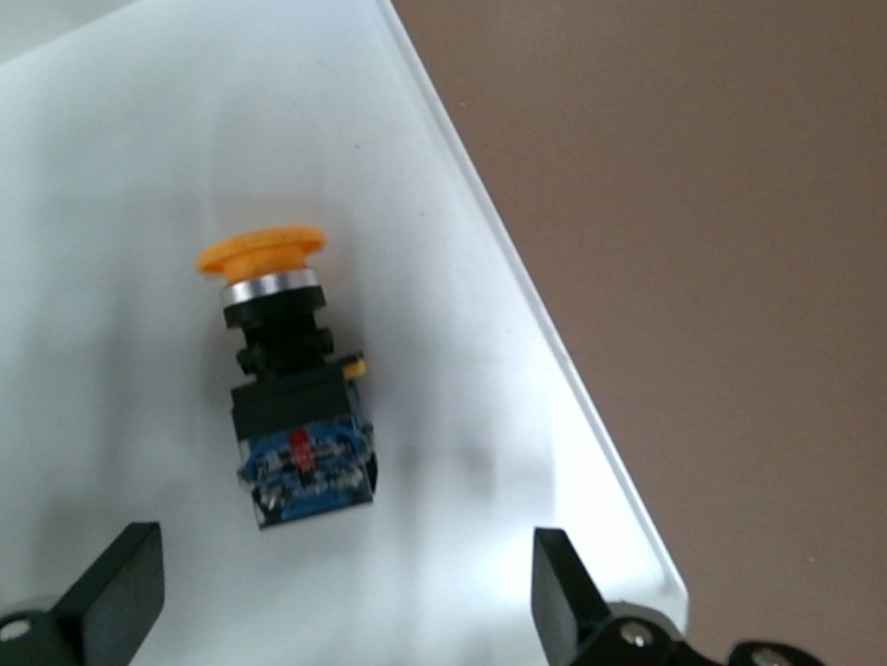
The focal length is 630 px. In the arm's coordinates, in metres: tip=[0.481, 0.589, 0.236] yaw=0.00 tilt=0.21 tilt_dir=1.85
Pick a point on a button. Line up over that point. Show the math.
Button: pixel (285, 386)
Where the gripper would land: (370, 503)
Gap right in the image ≈ -0.022 m
Gap up in the image ≈ 0.040 m
Image right, in the arm's axes = (cos(yaw), sin(yaw)) = (cos(0.00), sin(0.00)) = (1.000, 0.000)
Image up, in the arm's axes = (-sin(yaw), cos(yaw)) = (0.000, 1.000)
Move = gap right · image right + gap up · image up = -0.022 · (1.000, 0.000) + 0.040 · (0.000, 1.000) = (-0.022, 0.040) m
New position = tip + move = (0.481, 0.589) + (-0.022, 0.040) = (0.459, 0.629) m
Length of the move = √((-0.022)² + 0.040²) = 0.046 m
Lined up already (within 0.02 m)? 0.046 ≥ 0.02, so no
